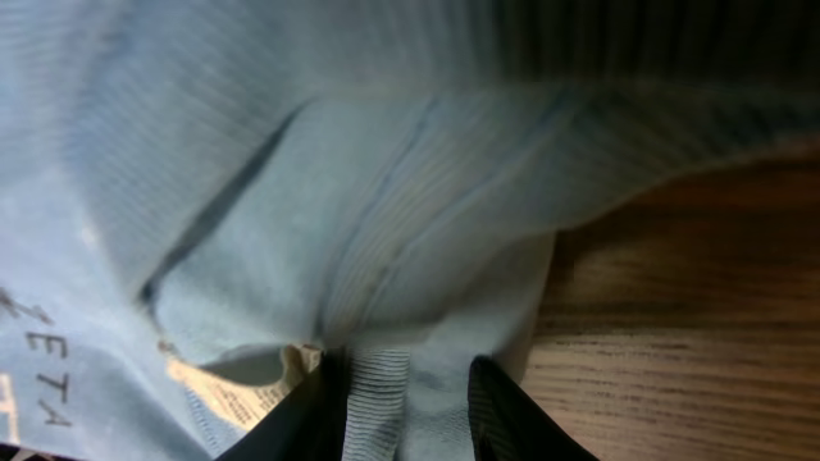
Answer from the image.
**Which direction, left or right, aligns the end effector with the cloth located at (300, 170)?
(A) left
(B) right**
A

**How far ahead of the fingertips, along the approach axis, is the cloth located at (300, 170), in cm?**
1.3 cm

**In the robot's wrist image, does the tool tip move up or down to aim at the cloth located at (300, 170)?
(A) up
(B) down**
A

